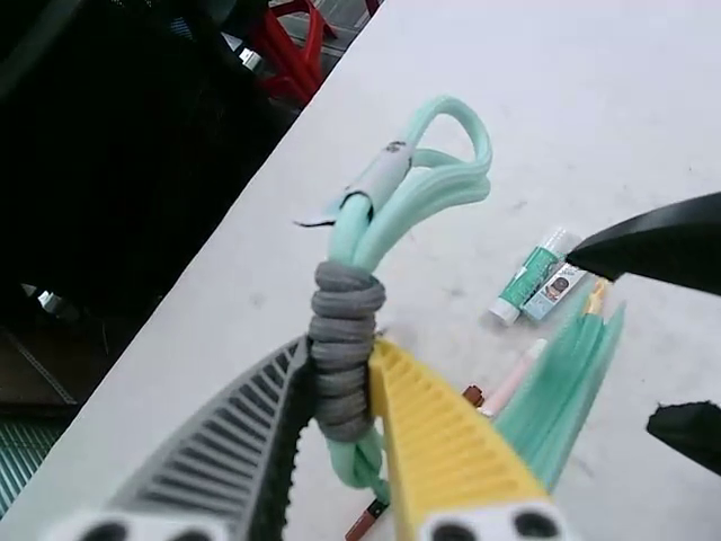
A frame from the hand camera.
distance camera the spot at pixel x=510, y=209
~41.9 centimeters

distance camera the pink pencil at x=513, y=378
~36.1 centimeters

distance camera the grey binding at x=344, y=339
~12.0 centimeters

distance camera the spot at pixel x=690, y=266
~11.9 centimeters

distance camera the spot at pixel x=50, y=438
~100.9 centimeters

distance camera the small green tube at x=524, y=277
~37.0 centimeters

